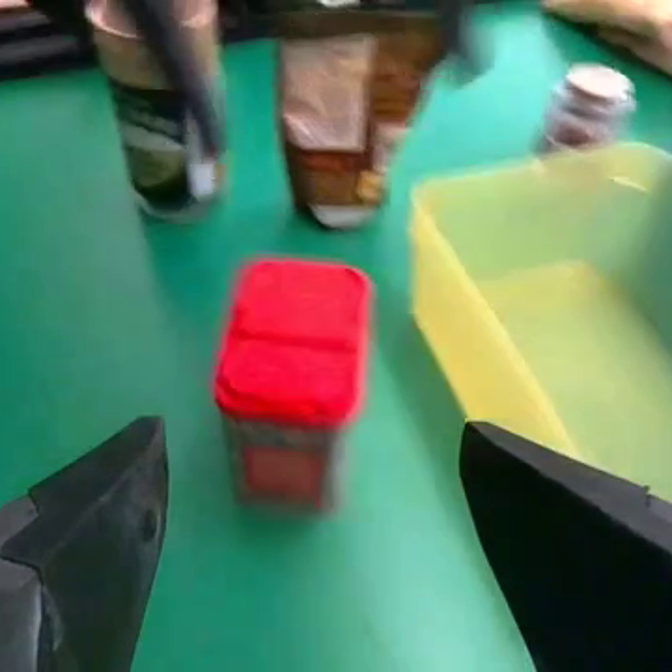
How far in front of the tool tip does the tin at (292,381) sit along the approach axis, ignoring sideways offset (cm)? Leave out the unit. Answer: 6.7
